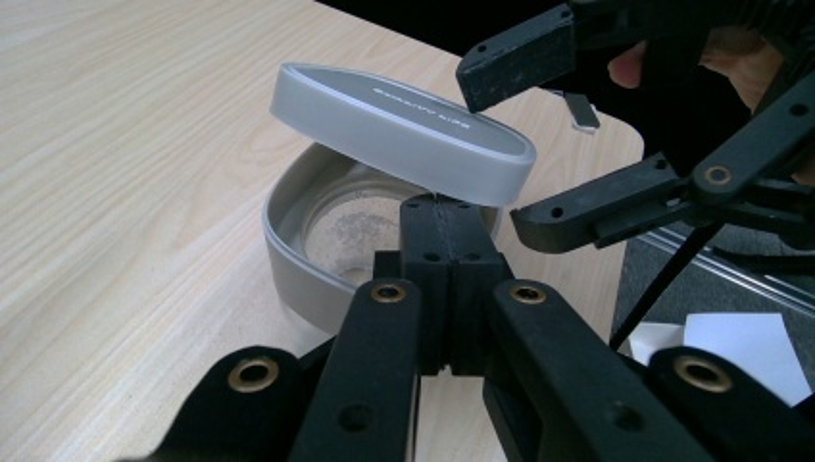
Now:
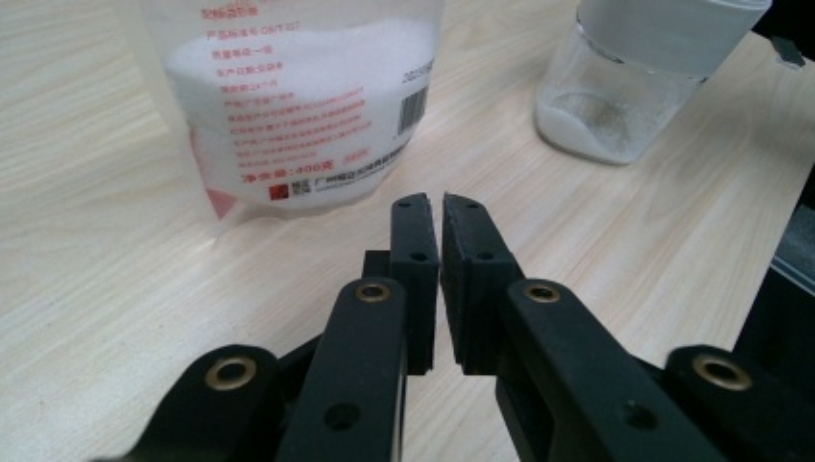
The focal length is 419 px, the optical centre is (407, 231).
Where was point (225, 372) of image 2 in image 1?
on the gripper
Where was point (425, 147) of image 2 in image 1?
out of view
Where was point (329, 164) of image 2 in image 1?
out of view
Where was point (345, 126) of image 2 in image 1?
out of view
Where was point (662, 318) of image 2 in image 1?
out of view
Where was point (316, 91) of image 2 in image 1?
out of view
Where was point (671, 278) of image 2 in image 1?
out of view
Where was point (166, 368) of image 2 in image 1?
out of view
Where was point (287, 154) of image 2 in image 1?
out of view
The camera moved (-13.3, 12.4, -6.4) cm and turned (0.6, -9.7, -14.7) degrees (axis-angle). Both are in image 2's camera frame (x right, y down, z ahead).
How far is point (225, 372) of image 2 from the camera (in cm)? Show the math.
Same point in image 1: it moves with the camera, so can't triangulate
Estimated depth ≈ 6.1 cm
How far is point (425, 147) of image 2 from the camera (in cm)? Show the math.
Same point in image 1: out of view, so can't triangulate
Estimated depth ≈ 24.9 cm
